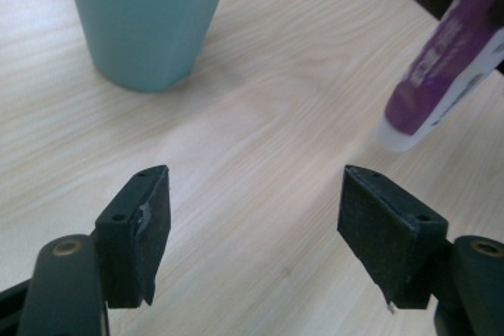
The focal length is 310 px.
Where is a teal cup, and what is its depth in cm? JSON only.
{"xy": [146, 34], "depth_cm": 15.8}
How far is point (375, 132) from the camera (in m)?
0.26
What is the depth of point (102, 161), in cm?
17.8
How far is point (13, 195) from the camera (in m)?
0.16
